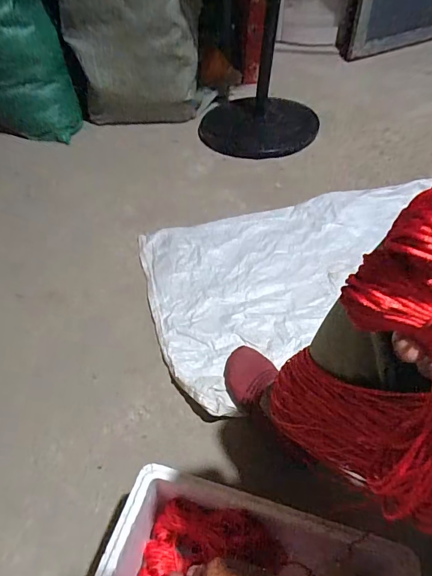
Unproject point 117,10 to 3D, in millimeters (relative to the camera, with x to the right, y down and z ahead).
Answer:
(-285, -771, 1240)

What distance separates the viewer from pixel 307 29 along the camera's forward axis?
1836 mm

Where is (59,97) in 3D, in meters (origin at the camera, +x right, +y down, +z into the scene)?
(-0.537, -0.624, 1.426)

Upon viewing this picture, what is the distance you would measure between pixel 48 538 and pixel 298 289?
0.673 m

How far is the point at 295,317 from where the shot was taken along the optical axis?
0.832 m

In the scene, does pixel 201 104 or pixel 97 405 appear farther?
pixel 201 104

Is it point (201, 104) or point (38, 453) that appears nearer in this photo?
point (38, 453)

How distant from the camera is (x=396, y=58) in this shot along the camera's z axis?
5.792 ft

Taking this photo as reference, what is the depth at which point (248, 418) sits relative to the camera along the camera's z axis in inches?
25.91

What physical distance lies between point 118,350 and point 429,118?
127.0cm

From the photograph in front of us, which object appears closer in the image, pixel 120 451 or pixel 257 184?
pixel 120 451

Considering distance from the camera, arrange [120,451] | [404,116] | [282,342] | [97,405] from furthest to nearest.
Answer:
[404,116] → [282,342] → [97,405] → [120,451]

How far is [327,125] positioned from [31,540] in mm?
1393

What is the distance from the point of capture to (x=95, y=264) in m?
0.975

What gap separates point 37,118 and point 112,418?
1.165 metres

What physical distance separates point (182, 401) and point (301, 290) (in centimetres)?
37.3

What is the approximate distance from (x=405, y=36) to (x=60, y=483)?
2099mm

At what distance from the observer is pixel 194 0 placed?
4.909ft

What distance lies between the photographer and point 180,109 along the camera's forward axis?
1.510 metres

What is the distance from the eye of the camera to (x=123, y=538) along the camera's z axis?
418 millimetres

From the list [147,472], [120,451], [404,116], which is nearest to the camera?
[147,472]

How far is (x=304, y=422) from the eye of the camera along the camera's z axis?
46.5 cm

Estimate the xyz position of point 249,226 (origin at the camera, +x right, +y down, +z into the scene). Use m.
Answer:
(0.084, -0.145, 1.058)
